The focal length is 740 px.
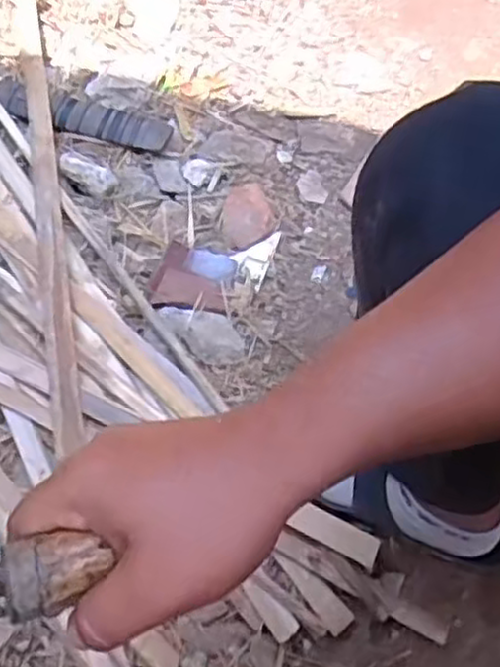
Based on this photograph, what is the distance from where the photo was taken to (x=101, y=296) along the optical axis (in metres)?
0.81

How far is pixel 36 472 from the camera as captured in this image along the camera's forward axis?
2.413 feet

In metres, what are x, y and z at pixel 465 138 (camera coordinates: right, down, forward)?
(0.132, -0.119, 0.439)

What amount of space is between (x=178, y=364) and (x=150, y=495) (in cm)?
46.2

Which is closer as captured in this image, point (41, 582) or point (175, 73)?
point (41, 582)

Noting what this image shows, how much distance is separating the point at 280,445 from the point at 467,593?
494 mm

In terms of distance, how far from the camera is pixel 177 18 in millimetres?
990

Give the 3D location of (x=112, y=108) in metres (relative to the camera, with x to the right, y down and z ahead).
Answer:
(-0.175, -0.287, 0.910)

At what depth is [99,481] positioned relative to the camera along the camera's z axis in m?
0.32

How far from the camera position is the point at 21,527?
33.1cm

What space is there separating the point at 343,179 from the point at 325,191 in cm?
2.8

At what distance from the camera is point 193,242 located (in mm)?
855

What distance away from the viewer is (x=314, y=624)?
0.68m

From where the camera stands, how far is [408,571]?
737 millimetres

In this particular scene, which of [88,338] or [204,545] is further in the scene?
[88,338]

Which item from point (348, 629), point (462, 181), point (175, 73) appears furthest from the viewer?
point (175, 73)

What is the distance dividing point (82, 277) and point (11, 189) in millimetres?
149

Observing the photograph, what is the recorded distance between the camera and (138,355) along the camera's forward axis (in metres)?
0.77

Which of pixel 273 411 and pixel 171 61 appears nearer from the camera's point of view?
pixel 273 411

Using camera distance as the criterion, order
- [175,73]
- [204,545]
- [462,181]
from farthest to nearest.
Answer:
[175,73], [462,181], [204,545]

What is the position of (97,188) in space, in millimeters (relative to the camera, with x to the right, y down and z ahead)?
(-182, -172, 862)

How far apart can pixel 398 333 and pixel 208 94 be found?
71.2cm

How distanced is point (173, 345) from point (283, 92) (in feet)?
1.29
